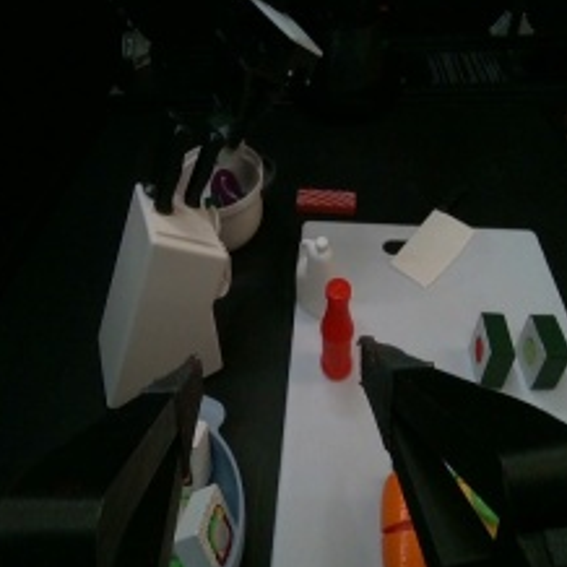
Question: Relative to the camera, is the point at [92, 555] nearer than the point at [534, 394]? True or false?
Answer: true

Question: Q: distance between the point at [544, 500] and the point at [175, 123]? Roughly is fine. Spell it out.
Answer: twenty-nine centimetres

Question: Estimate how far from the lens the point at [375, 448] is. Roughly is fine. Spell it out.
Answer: thirty-four centimetres

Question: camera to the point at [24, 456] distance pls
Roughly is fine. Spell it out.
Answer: thirty-six centimetres

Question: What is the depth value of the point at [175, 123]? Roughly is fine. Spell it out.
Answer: thirty centimetres

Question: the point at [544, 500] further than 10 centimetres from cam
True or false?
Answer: false

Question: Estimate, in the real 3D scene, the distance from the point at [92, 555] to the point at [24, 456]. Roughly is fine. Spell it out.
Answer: thirty-eight centimetres

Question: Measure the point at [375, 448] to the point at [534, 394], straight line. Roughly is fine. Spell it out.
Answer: fifteen centimetres

